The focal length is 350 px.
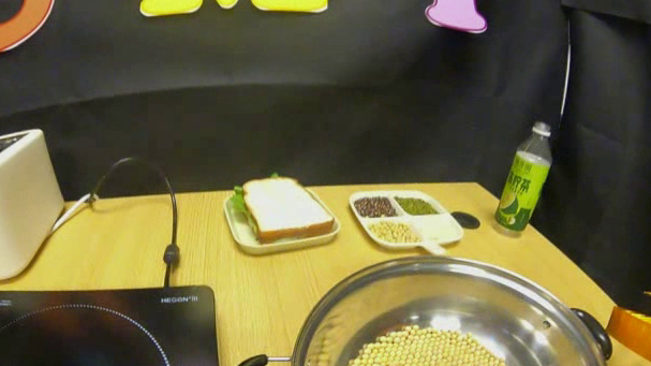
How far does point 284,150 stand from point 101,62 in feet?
1.347

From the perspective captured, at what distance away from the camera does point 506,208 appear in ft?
1.648

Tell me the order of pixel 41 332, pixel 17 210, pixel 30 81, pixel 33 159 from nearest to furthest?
pixel 41 332
pixel 17 210
pixel 33 159
pixel 30 81

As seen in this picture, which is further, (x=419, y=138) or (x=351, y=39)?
(x=419, y=138)

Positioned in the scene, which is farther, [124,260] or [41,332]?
[124,260]

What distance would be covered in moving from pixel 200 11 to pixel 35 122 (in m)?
0.388

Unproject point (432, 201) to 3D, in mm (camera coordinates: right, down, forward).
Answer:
(182, 31, 561)

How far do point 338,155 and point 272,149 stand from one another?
0.135 m

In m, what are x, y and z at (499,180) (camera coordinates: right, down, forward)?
(0.479, -0.022, 0.863)

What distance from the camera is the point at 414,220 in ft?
1.633

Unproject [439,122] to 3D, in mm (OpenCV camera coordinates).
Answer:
(257, -160, 740)

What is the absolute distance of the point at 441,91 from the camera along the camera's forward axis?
2.333 ft

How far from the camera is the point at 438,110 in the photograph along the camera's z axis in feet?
2.387

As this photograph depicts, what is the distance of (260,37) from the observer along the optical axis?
0.572m

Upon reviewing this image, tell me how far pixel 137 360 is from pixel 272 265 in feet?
0.708

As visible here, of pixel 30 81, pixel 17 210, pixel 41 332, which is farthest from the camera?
pixel 30 81

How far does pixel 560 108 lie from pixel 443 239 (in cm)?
72.5

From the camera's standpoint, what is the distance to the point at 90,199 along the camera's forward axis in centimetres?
47.0

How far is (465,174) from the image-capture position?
2.694ft

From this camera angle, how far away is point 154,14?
1.628 feet

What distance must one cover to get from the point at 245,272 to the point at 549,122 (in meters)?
0.928

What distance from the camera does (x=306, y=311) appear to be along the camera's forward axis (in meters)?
0.328

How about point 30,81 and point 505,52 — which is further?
point 505,52
